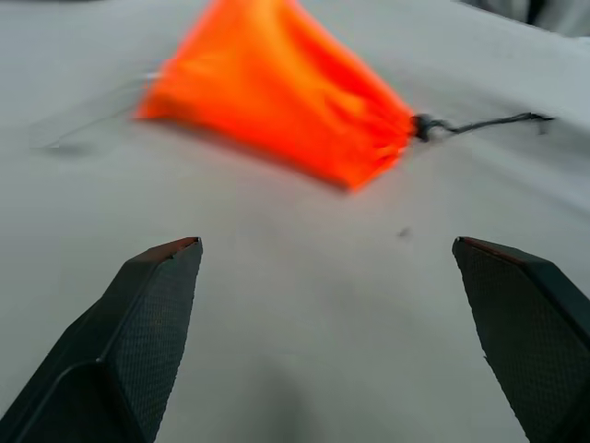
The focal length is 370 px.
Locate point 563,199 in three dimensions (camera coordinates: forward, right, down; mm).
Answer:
(248, 185, -16)

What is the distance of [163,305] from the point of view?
74 mm

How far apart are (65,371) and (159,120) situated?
0.701ft

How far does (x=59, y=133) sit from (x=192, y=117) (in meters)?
0.08

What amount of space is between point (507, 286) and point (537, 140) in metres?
0.28

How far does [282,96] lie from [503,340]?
0.19 meters

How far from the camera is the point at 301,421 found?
10.9 cm

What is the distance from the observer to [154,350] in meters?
0.07

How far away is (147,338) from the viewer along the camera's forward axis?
0.07 meters

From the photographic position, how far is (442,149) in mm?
268

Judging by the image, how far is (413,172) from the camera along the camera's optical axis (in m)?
0.24

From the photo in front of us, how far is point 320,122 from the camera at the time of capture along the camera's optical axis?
0.744 ft

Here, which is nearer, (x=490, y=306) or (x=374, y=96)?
(x=490, y=306)

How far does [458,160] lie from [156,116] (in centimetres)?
21.3

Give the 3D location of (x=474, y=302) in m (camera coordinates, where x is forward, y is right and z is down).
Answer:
(0.092, 0.045, 0.020)

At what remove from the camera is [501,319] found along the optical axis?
0.260 feet

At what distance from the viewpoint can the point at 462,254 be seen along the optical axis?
98 mm

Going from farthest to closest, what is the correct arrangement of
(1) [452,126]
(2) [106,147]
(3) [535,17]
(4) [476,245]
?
1. (3) [535,17]
2. (1) [452,126]
3. (2) [106,147]
4. (4) [476,245]

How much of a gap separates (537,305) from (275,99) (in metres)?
0.20

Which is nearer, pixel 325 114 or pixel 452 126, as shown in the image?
pixel 325 114

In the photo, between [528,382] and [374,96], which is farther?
[374,96]

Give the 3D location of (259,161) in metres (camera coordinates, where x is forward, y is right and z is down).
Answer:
(0.226, -0.022, -0.038)

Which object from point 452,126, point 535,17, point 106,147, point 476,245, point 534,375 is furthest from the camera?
point 535,17
